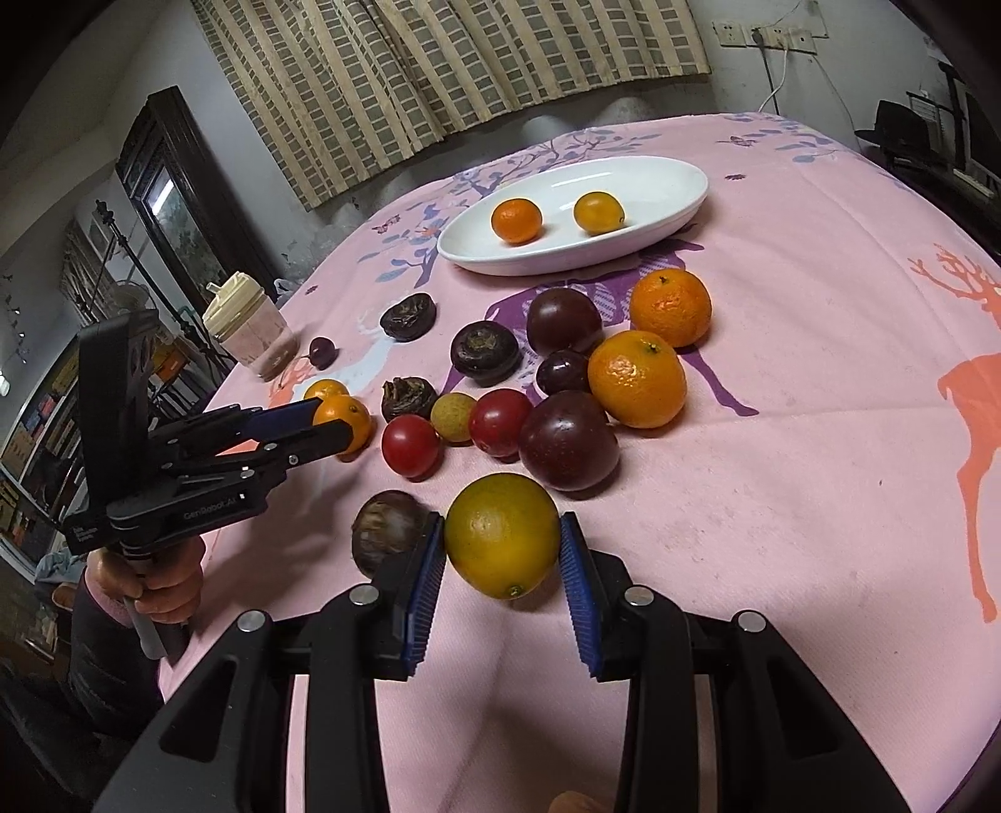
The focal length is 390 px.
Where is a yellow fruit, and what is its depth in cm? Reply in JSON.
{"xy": [502, 523], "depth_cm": 10.8}
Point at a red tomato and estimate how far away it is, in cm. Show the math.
Pixel: (498, 416)
Edges: (486, 453), (508, 389)
Apparent size = sqrt((508 - 486)^2 + (453 - 389)^2) = 68 px
Physical size ≈ 3.0 cm
Depth = focal length * physical size / apparent size = 390 * 3.0 / 68 = 17.2 cm
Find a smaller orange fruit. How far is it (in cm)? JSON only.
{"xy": [516, 221], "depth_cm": 30.0}
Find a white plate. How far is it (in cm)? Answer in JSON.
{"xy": [662, 193], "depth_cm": 30.1}
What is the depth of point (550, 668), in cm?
11.0
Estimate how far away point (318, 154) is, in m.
0.943
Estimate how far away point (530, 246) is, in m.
0.314
